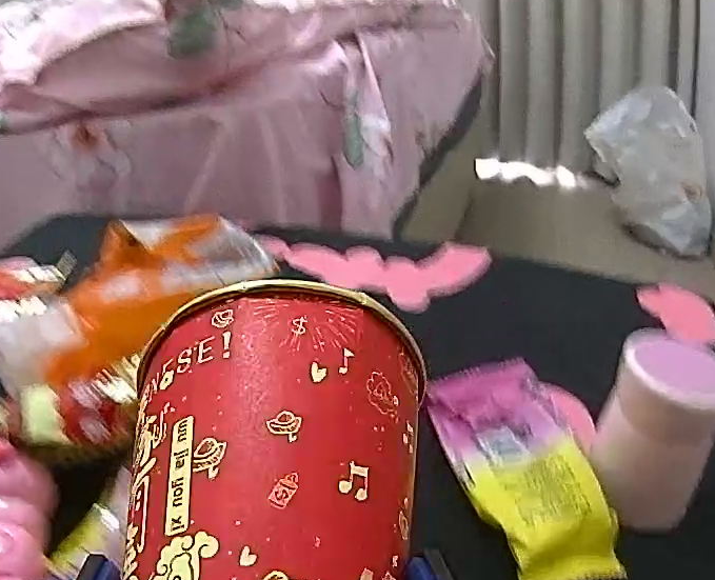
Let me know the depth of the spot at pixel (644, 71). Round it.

197cm, roughly.

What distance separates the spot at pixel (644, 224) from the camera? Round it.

Depth: 166cm.

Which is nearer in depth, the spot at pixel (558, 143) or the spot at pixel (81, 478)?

Closer: the spot at pixel (81, 478)

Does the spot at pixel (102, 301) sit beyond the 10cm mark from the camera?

Yes

